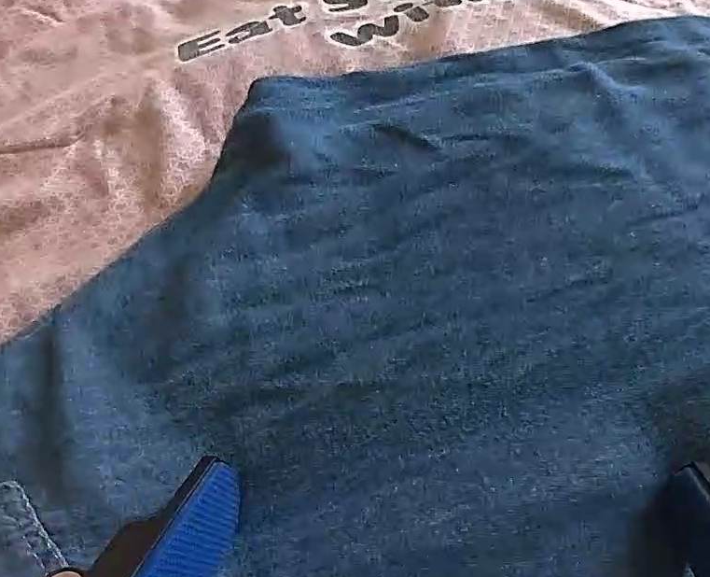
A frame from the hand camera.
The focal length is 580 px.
What's the 3D distance the surface at column 409, row 456 to the surface at column 238, row 266 (inches)? Leave out the unit.
=> 2.4
Estimate depth: the surface at column 409, row 456. Measure in inches. Leave out the unit.
=> 4.1
Does the surface at column 676, row 47 fall at a range of less than 10 in from the camera? Return a boolean.
=> True
How far back from the lens is the surface at column 238, row 266 (inches)? Leave out the unit.
=> 5.4
What's the camera's distance to the surface at column 531, row 58 (inches)? Leave out the unit.
=> 6.7
Estimate how far from the lens the surface at column 364, row 471 is. Measure in inches. Leave out the unit.
=> 4.1
distance from the surface at column 295, row 424 to the surface at column 531, row 58 (inches)? Leave out the unit.
=> 5.3
Quick sanity check: the surface at column 36, row 482 more than 6 in out from the camera? Return a boolean.
=> False
